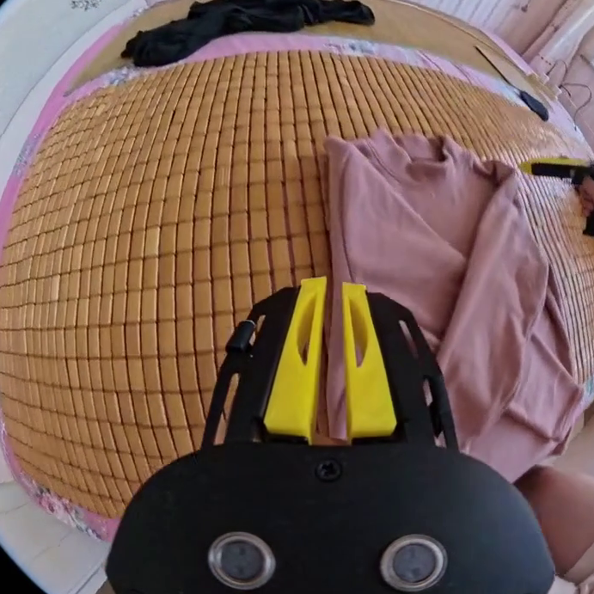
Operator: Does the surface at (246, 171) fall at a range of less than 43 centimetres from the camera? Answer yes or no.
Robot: yes
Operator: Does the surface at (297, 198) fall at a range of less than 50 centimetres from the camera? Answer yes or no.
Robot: yes
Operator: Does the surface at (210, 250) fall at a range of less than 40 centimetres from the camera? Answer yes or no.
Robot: yes
